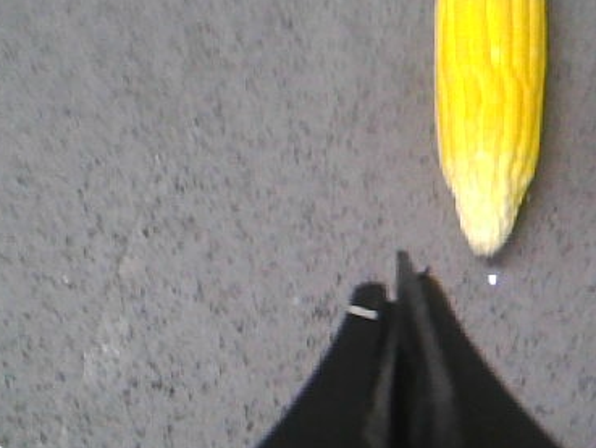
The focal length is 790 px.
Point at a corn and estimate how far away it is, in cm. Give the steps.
Position in the image: (490, 29)
Edge pixels: (436, 83), (543, 83)
Size in pixels = 543 - 436 = 107 px
True size ≈ 4.4 cm
Distance = focal length × true size / size in pixels = 790 × 4.4 / 107 = 32.5 cm
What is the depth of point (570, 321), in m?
0.301
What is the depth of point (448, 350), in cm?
9.1
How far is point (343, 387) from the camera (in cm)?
8.4
